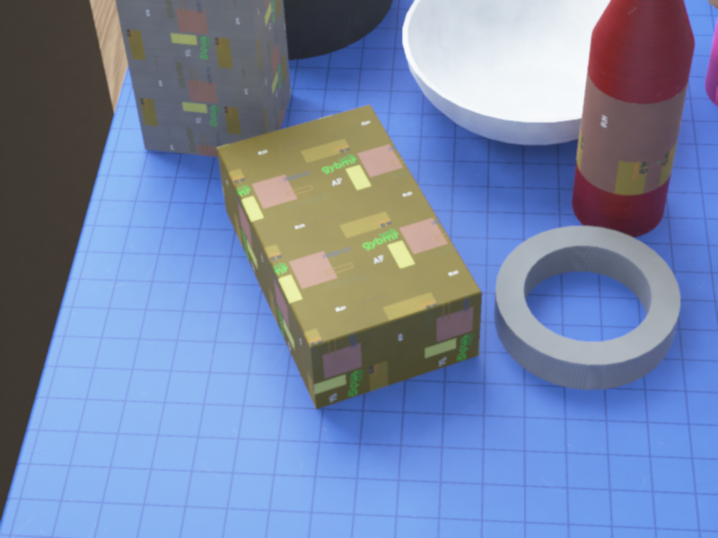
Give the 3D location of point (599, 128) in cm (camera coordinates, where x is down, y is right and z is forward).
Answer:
(-8.4, 14.4, 85.0)

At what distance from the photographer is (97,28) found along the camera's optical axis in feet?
8.202

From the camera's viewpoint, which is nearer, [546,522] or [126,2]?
[546,522]

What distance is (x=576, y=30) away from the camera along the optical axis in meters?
1.021

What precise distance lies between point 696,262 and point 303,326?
0.266 metres

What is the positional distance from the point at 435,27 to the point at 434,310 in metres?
0.284

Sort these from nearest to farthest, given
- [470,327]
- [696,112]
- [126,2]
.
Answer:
[470,327], [126,2], [696,112]

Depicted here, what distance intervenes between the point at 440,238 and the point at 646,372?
0.475ft

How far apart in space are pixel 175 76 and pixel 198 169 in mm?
72

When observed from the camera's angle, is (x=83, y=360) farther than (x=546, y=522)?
Yes

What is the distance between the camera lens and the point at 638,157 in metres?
0.854

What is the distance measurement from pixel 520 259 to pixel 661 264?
86 mm

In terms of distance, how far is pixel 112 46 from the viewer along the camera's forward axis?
246.6 cm

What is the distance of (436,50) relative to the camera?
100.4 centimetres

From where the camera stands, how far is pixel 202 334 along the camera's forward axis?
2.843 feet

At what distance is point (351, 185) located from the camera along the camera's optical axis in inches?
34.02

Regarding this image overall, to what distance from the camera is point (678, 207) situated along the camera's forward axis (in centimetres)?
92.5

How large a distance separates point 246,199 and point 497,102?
225 mm

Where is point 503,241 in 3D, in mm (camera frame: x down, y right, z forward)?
(-18, 92, 910)

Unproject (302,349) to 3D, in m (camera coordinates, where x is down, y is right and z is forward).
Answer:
(0.046, -0.033, 0.810)

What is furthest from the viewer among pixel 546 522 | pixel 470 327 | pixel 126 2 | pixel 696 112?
pixel 696 112

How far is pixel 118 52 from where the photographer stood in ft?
8.051

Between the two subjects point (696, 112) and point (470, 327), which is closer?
point (470, 327)
